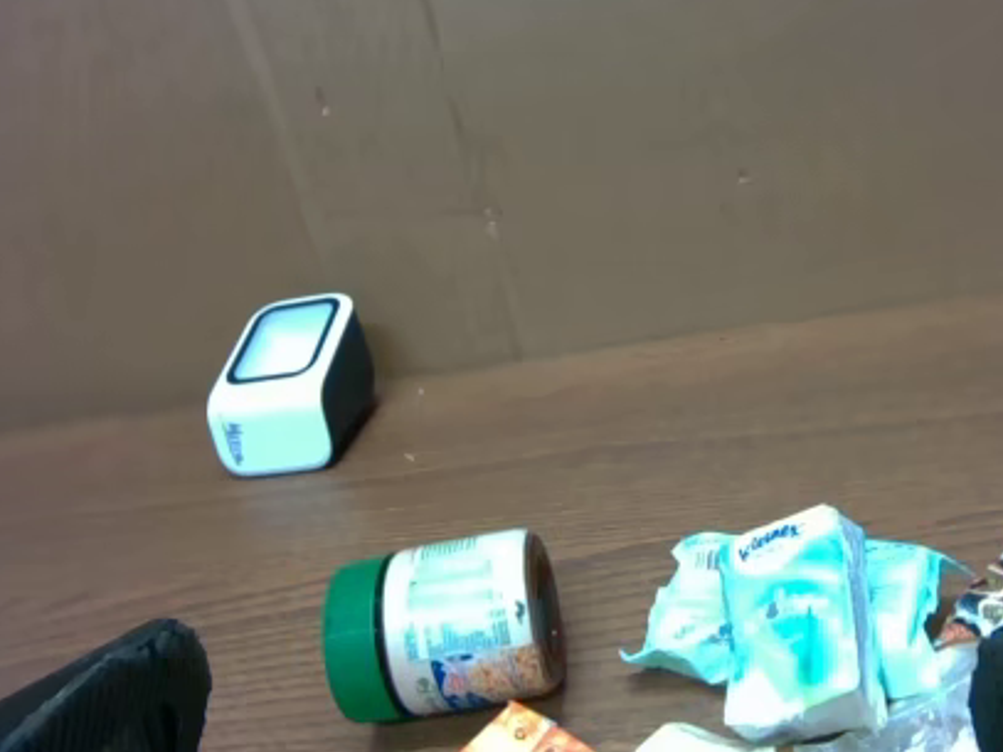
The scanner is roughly 11.5 centimeters across.
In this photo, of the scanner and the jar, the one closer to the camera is the jar.
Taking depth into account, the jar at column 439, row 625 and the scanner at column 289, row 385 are 29.8 centimeters apart.
